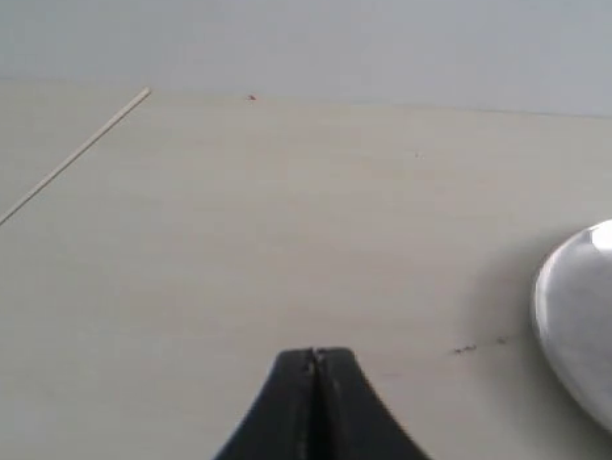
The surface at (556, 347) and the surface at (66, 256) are 33 centimeters apart.
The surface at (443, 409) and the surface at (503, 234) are 18 centimeters apart.
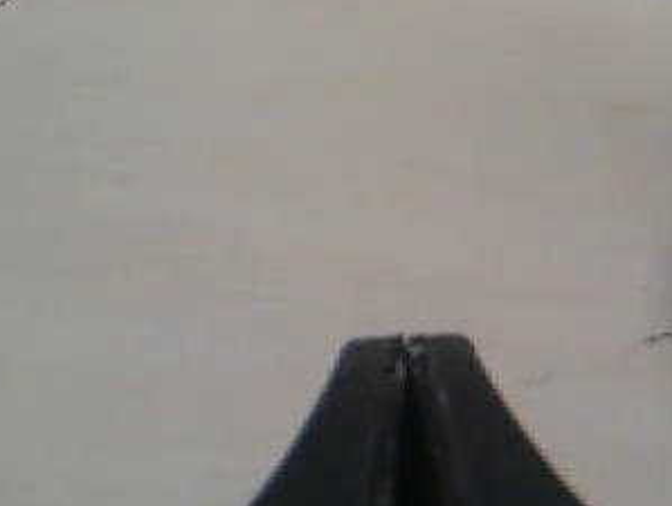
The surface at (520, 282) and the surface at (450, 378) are 30 centimeters apart.
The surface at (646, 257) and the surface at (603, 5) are 21 centimeters apart.
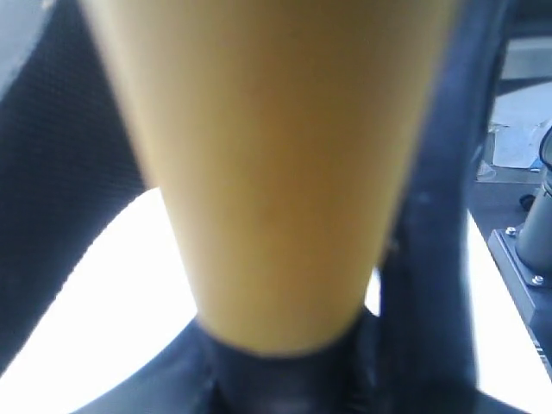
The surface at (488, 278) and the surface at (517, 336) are 7 centimeters apart.
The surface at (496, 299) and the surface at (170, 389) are 45 centimeters apart.
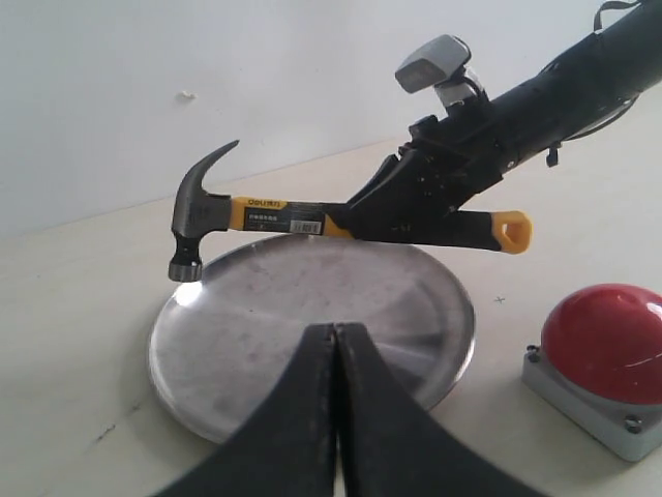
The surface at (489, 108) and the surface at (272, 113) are 39 centimeters apart.
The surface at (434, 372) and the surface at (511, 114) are 19 centimeters apart.
